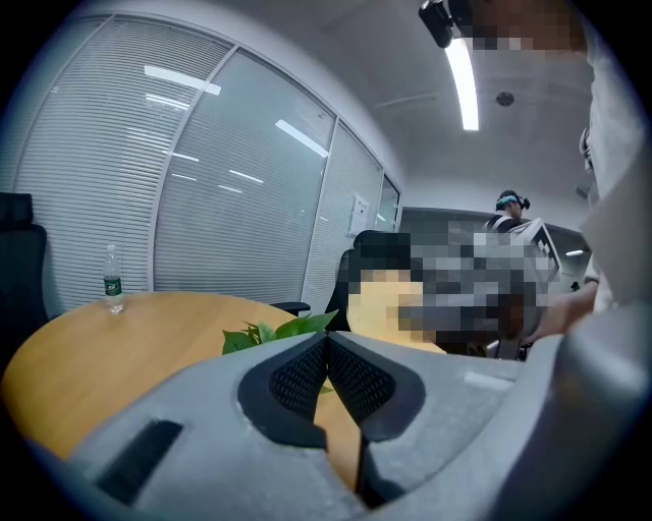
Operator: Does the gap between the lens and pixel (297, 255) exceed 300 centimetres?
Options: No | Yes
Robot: No
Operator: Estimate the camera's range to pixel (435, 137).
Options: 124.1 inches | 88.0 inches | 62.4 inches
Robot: 88.0 inches
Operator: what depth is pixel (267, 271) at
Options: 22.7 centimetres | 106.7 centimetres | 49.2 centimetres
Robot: 106.7 centimetres
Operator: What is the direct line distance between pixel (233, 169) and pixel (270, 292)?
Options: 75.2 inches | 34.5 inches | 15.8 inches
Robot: 34.5 inches
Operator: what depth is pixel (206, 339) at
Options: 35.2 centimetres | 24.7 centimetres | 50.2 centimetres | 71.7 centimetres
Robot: 35.2 centimetres
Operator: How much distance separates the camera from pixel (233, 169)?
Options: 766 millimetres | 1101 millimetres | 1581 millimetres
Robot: 766 millimetres
